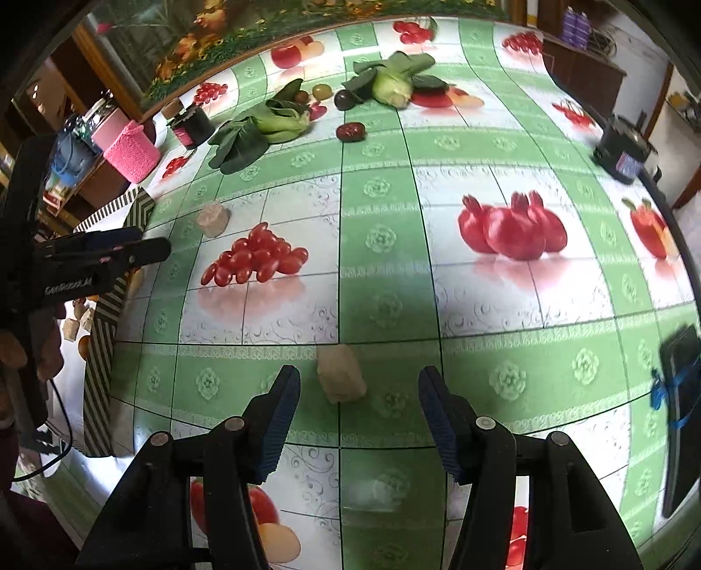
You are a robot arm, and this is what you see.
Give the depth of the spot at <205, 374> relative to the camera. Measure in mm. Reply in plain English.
The depth is 165 millimetres.
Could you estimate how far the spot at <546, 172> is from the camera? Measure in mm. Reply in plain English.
Roughly 175 millimetres.
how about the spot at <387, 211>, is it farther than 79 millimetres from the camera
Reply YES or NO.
YES
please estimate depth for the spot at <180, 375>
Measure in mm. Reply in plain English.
Roughly 169 millimetres.
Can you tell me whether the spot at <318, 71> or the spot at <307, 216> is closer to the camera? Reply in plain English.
The spot at <307, 216> sits closer.
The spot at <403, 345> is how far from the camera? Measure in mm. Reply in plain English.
It's about 149 millimetres away.
